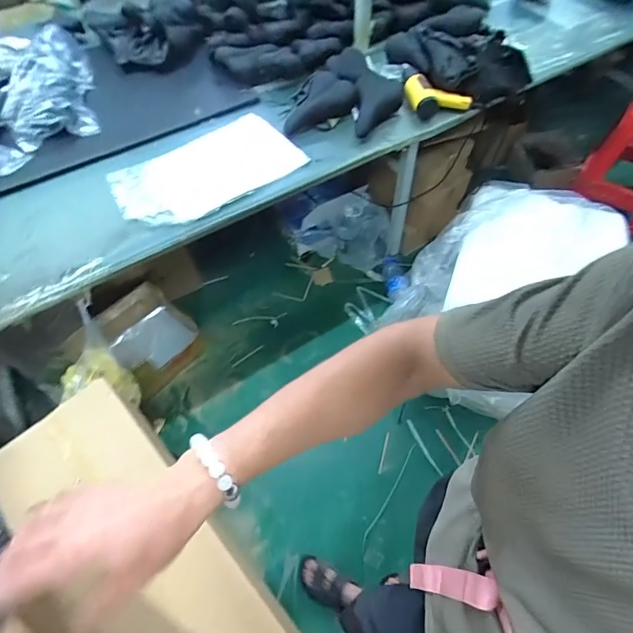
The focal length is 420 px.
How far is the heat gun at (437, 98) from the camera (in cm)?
140.5
